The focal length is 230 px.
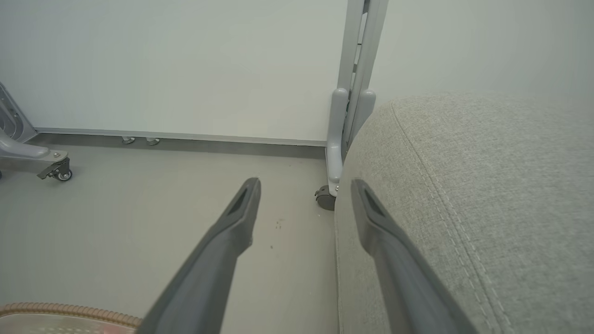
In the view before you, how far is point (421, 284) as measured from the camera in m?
0.061

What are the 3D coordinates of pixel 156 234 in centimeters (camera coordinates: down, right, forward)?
(15.1, -31.0, 50.3)

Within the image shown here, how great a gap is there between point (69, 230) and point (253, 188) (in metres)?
0.655

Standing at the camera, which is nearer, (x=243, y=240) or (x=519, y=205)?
(x=243, y=240)

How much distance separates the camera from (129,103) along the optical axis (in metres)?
0.615

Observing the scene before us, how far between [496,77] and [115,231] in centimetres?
95.0

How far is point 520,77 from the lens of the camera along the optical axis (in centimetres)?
51.1

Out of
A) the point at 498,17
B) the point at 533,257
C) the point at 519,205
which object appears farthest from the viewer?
the point at 498,17

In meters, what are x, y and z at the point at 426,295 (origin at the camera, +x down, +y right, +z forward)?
(0.034, 0.034, 0.058)

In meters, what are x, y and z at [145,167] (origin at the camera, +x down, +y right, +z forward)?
(0.003, -0.445, 0.673)

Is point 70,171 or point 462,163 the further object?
point 70,171

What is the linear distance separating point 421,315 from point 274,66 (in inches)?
22.12

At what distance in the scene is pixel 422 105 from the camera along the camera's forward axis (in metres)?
0.261

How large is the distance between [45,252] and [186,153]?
0.393 m

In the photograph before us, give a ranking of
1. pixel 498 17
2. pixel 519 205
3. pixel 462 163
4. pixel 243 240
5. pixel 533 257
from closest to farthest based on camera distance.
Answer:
pixel 243 240 → pixel 533 257 → pixel 519 205 → pixel 462 163 → pixel 498 17

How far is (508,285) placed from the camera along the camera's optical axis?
0.111m

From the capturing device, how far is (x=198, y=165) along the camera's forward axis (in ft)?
2.232

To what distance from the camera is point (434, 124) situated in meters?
0.224

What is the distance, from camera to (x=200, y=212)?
0.551m

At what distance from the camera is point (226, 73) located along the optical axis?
21.79 inches

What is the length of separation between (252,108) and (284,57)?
0.513ft

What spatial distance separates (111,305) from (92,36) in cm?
58.6

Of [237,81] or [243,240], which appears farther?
[237,81]
